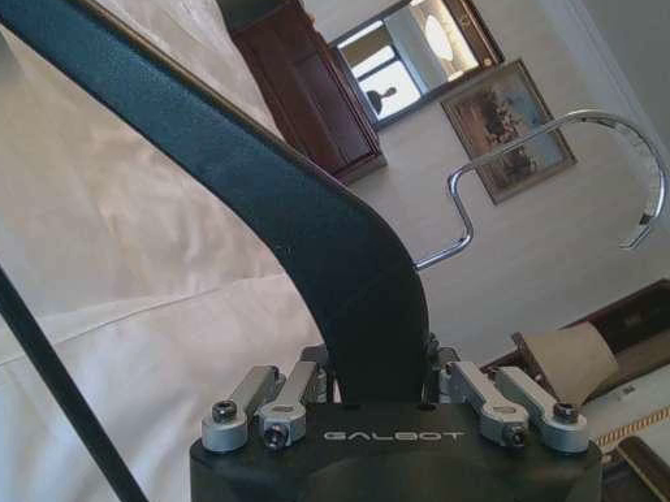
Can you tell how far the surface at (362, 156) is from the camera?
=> Measured from the camera, the surface at (362, 156) is 10.2 ft away.
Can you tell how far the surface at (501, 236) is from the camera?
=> Measured from the camera, the surface at (501, 236) is 11.4 ft away.
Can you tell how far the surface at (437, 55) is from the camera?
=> Measured from the camera, the surface at (437, 55) is 11.3 ft away.
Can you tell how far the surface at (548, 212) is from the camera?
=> Measured from the camera, the surface at (548, 212) is 11.2 ft away.
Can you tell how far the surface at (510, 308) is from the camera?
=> Measured from the camera, the surface at (510, 308) is 11.4 ft away.
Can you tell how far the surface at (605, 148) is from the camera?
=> Measured from the camera, the surface at (605, 148) is 10.9 ft away.
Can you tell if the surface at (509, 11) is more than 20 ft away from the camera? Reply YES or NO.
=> NO
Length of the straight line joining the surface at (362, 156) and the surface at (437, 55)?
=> The surface at (437, 55) lies at a distance from the surface at (362, 156) of about 3.2 ft.
